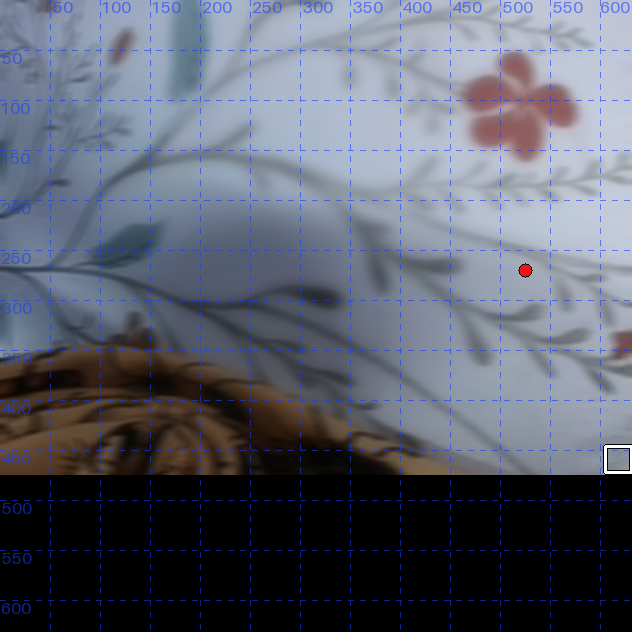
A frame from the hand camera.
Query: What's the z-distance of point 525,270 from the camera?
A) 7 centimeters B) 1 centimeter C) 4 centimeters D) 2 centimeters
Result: A
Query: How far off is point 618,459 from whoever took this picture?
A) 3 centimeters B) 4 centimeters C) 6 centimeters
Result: C
